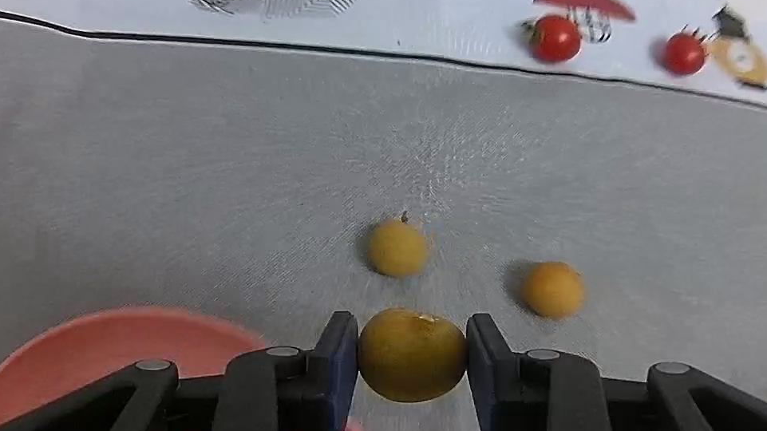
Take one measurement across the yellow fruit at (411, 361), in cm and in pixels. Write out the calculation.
Actual span ≈ 2.2 cm
Edge pixels: (408, 403), (415, 312)
Apparent span = √((415 − 408)² + (403 − 312)²) = 91 px
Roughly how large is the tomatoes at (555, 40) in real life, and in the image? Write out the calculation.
Actual span ≈ 3.1 cm
Edge pixels: (555, 14), (555, 63)
Apparent span = 63 − 14 = 49 px
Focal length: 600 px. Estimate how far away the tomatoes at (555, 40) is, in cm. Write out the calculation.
Distance = focal length × actual span / apparent span = 600 × 3.1 / 49 = 38.0 cm
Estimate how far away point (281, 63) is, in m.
0.335
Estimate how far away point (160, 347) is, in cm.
23.5
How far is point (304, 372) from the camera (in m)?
0.105
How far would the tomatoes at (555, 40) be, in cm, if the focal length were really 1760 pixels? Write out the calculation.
Distance = focal length × actual span / apparent span = 1760 × 3.1 / 49 = 111.3 cm
